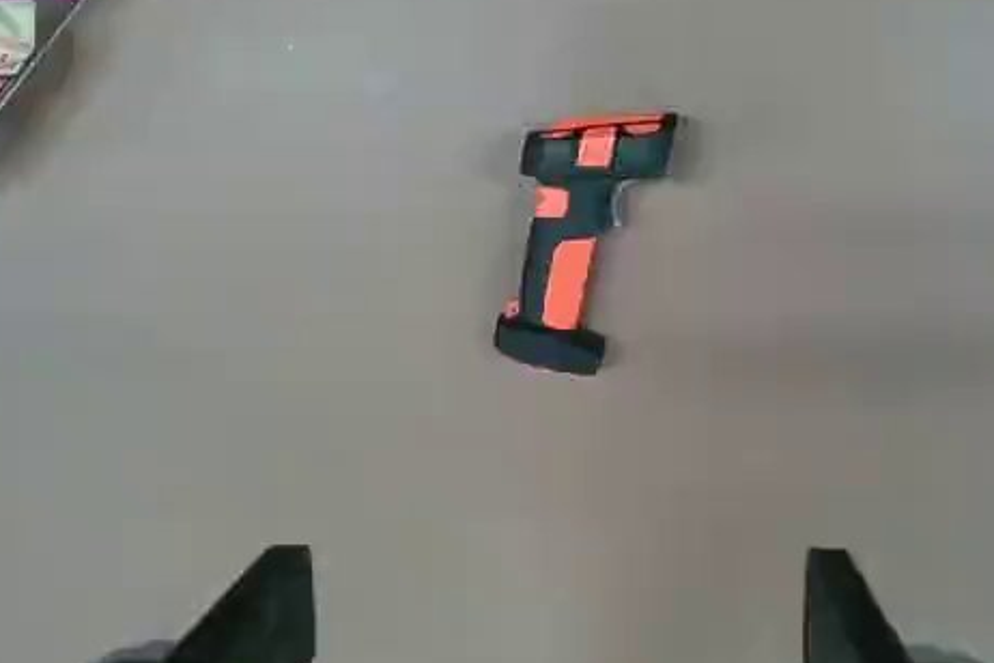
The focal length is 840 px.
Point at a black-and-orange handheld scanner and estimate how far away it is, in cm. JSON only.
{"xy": [577, 160], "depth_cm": 55.6}
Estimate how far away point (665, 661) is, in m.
0.668
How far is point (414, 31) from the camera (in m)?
0.590
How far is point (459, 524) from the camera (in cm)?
65.4
